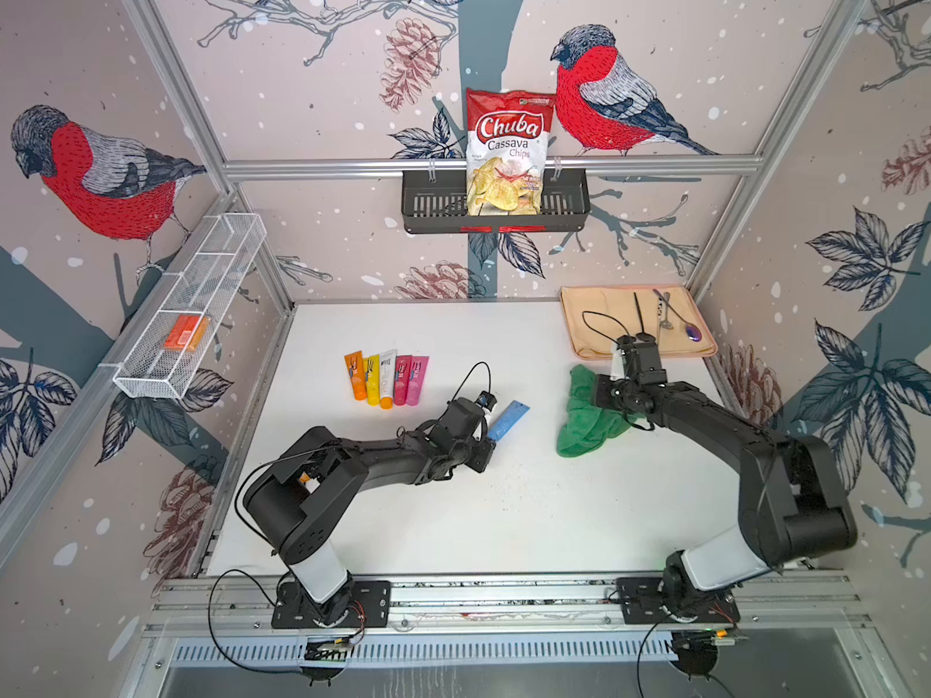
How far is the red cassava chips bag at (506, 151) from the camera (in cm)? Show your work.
True size ≈ 17.1 cm
Edges: (465, 151), (547, 151)
Size in pixels = 547 − 465 = 82 px
Focal length ≈ 420 px
Distance from the camera = focal length × true size / size in pixels = 420 × 17.1 / 82 = 87.6 cm
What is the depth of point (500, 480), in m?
0.894
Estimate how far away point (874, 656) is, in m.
0.707
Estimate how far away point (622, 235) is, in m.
1.151
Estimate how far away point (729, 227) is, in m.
1.055
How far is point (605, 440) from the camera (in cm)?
94.0
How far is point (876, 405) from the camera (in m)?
0.715
